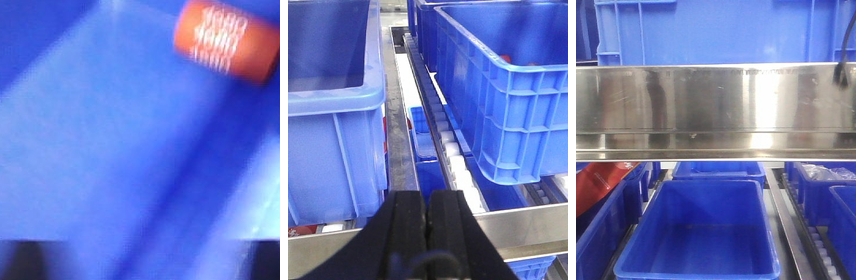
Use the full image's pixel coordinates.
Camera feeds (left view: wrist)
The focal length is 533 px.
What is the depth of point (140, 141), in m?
0.391
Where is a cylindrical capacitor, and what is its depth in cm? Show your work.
Pixel: (230, 37)
Edges: (177, 19), (277, 60)
Size in the image = sqrt((277 - 177)**2 + (60 - 19)**2) = 108 px
True size ~ 8.5 cm
Depth = focal length * true size / size in the image = 533 * 8.5 / 108 = 41.9 cm
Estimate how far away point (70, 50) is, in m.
0.428
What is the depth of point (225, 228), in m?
0.354
